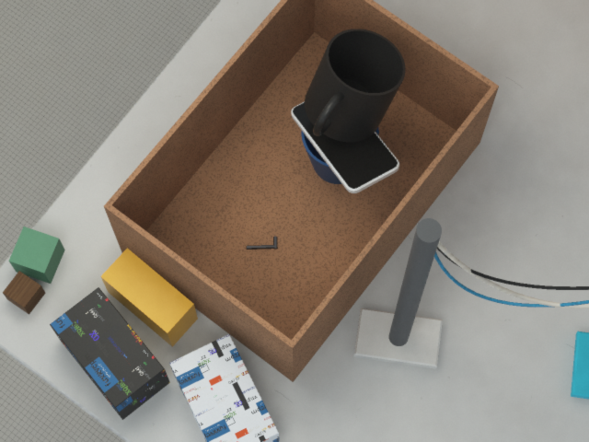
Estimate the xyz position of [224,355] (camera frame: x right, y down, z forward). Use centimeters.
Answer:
(-7.9, 15.2, 157.4)

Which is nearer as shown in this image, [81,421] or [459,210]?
[459,210]

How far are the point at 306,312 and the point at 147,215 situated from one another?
22.1 cm

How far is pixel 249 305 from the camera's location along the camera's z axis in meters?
1.656

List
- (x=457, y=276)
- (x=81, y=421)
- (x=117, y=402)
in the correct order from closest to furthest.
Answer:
(x=117, y=402), (x=457, y=276), (x=81, y=421)

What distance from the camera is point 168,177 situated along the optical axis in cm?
163.1

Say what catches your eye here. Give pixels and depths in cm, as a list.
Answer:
- mug (360, 71): 161.2 cm

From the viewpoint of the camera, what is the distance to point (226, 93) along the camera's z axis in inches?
63.85

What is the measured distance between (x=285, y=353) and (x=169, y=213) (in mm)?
275

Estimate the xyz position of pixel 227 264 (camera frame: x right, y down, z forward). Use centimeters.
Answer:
(-8.0, 5.2, 167.3)

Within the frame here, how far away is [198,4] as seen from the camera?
281.1 centimetres

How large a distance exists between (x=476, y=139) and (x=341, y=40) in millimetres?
228

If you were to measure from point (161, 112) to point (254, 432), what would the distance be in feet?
1.423

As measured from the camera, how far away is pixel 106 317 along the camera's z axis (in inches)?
62.19

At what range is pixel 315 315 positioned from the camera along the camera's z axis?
4.855 ft

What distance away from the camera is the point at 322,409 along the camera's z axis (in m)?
1.619

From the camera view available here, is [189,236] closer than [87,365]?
No

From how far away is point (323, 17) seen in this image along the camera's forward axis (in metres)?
1.716
